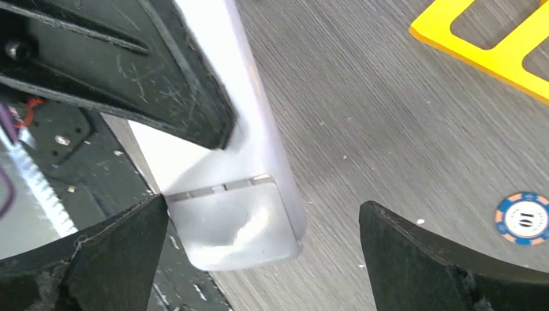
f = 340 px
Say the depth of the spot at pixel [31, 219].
38.3cm, roughly.

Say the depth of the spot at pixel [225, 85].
11.5cm, roughly.

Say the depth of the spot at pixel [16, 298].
5.9cm, roughly.

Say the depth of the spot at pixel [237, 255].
13.8cm, roughly.

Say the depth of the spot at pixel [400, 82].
27.7cm, roughly.

